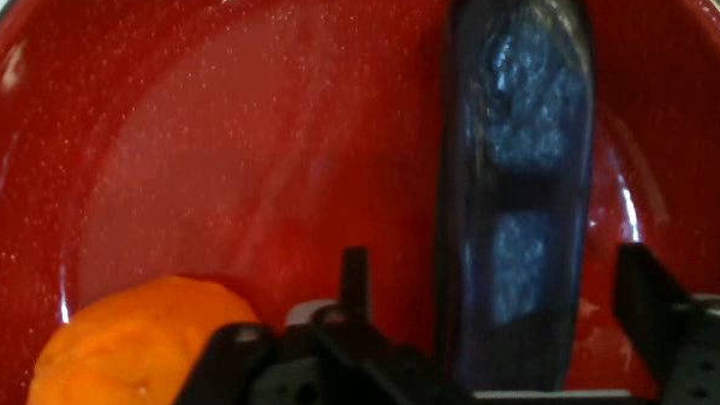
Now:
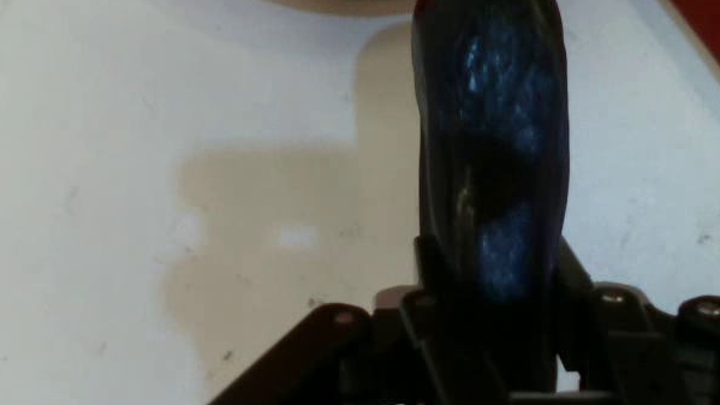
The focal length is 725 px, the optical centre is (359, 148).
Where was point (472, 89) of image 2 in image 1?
moved
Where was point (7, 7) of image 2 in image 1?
out of view
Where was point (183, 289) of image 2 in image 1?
out of view
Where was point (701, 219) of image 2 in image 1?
out of view
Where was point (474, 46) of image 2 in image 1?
moved
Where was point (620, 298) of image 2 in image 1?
on the gripper
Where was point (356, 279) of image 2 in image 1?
out of view
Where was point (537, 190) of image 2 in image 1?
moved
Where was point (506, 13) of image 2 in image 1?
moved
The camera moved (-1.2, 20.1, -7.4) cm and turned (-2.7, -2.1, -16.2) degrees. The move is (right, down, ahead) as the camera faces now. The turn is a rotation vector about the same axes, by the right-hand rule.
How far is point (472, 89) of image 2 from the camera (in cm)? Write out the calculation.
Same point in image 1: it moved, so can't triangulate
Estimated depth ~ 15.0 cm
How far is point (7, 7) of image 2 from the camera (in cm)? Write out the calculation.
Same point in image 1: out of view, so can't triangulate
Estimated depth ~ 31.2 cm
